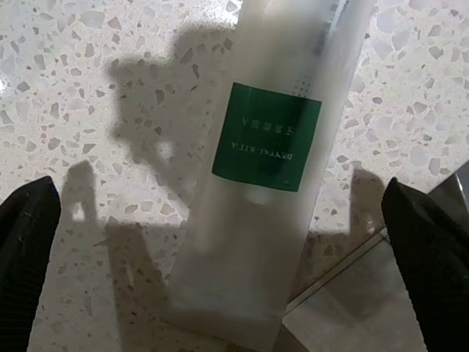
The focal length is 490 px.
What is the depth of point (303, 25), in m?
0.138
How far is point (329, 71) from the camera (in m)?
0.142
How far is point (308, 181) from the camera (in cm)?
15.3
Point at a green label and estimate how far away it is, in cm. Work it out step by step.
Position in the image: (269, 126)
Opposite edges: (255, 184), (277, 93)
Size in pixels = √((277 − 255)² + (184 − 93)²) = 94 px
True size ≈ 2.8 cm
Distance = focal length × true size / size in pixels = 490 × 2.8 / 94 = 14.6 cm
